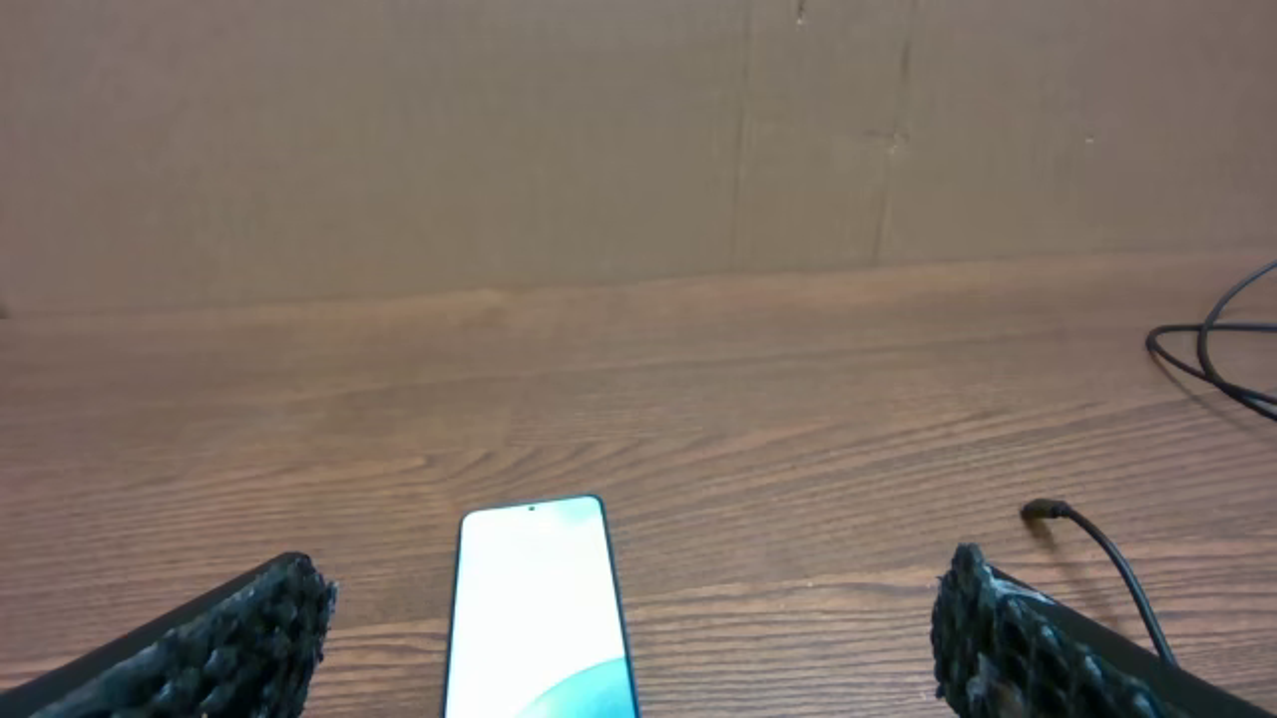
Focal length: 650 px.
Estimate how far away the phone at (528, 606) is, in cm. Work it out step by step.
Real span ≈ 7.7 cm
Edge pixels: (451, 606), (621, 606)
Apparent span = 621 − 451 = 170 px
Distance from the camera = focal length × real span / apparent span = 650 × 7.7 / 170 = 29.4 cm
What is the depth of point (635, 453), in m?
0.400
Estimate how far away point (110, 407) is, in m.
0.461
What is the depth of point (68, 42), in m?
0.499
